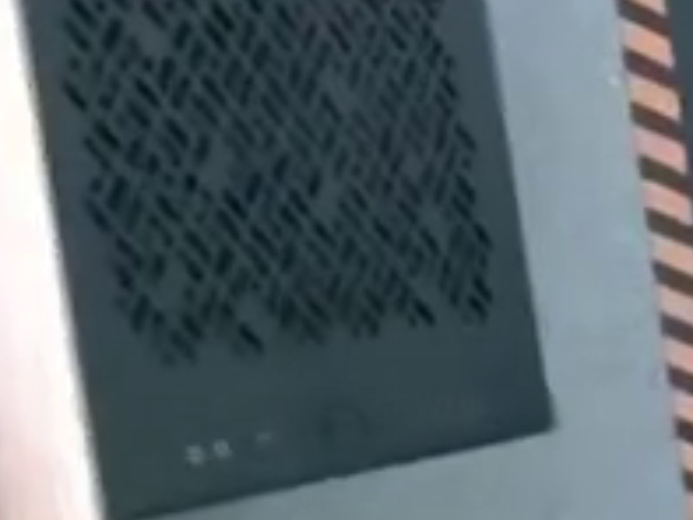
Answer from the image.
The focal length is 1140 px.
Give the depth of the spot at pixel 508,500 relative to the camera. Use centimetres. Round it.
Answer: About 126 centimetres.
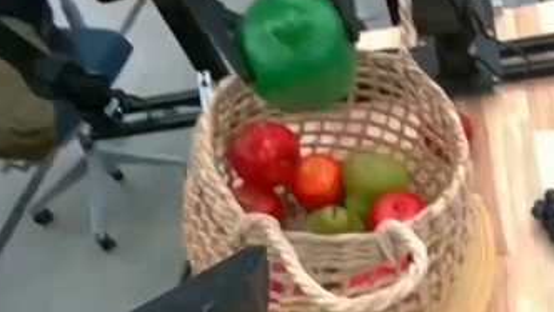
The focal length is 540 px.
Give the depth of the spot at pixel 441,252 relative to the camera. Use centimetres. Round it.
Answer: About 47 centimetres.
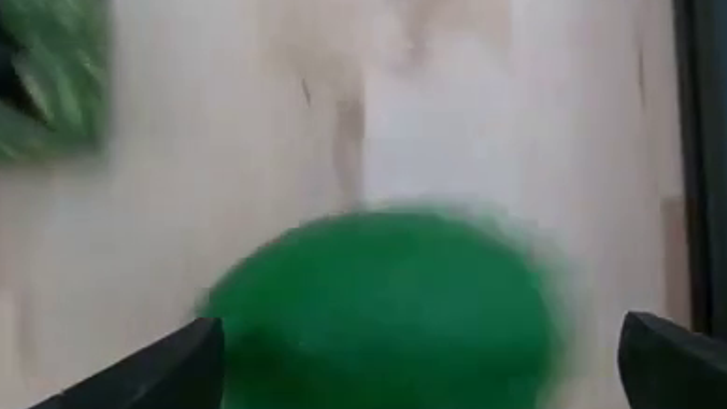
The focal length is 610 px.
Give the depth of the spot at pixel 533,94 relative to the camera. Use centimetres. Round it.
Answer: About 18 centimetres.
